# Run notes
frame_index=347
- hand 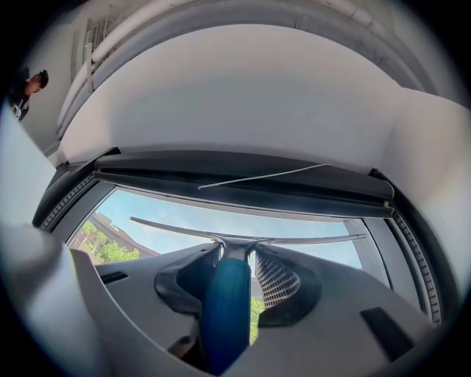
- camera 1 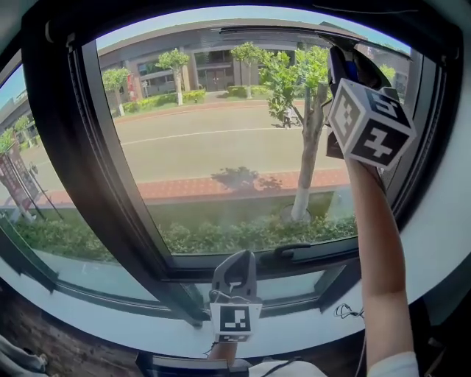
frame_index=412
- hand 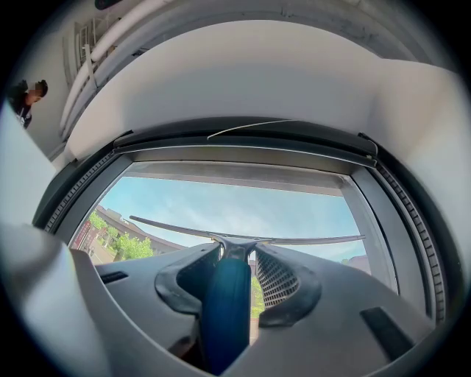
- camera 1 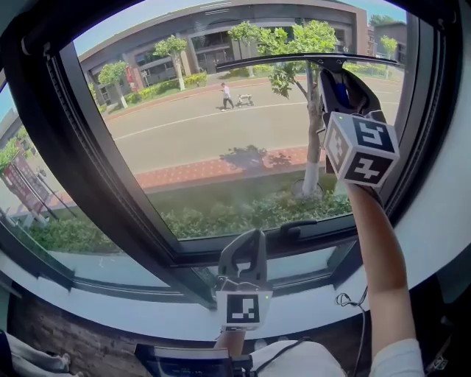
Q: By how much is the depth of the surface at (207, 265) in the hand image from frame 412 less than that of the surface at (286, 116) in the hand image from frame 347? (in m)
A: 0.096 m
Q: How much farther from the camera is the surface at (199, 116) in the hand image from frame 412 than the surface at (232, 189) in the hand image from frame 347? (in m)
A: 0.147 m
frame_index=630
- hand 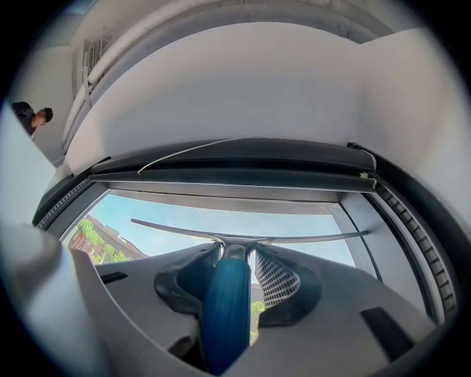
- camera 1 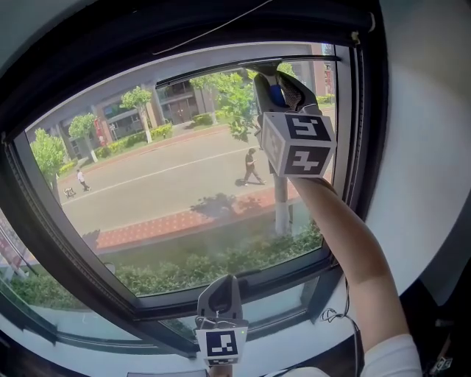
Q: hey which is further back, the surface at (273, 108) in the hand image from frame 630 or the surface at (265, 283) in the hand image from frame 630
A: The surface at (273, 108) in the hand image from frame 630
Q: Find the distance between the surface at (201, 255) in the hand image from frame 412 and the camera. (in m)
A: 0.074 m
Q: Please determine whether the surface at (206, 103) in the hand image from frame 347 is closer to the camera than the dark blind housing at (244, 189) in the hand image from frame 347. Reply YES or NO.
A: NO
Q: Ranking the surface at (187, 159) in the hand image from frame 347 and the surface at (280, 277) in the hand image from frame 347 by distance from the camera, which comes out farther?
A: The surface at (187, 159) in the hand image from frame 347
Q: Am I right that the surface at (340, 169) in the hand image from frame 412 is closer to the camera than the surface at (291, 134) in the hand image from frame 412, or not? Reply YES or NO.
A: NO
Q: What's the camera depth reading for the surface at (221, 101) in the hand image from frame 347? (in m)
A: 0.177 m
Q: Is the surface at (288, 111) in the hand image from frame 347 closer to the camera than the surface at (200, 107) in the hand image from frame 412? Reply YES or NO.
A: YES
